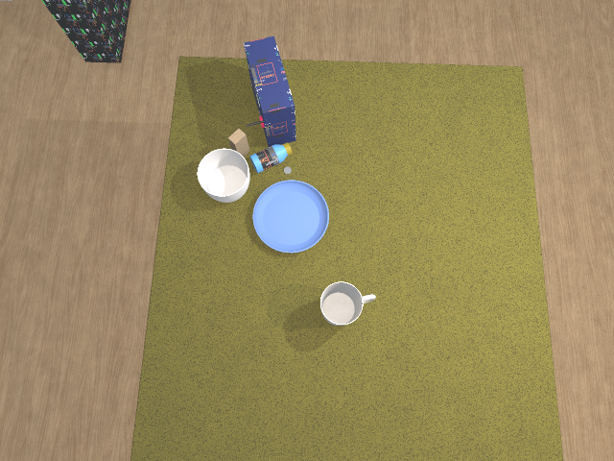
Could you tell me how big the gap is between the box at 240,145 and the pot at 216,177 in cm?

1.0 cm.

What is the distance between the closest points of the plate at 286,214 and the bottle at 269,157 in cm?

4.4 cm.

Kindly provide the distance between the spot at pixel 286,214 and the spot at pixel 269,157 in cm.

14.5 cm.

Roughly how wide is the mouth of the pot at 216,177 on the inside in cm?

11.6 cm.

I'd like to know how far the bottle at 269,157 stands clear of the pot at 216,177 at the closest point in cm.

1.8 cm.

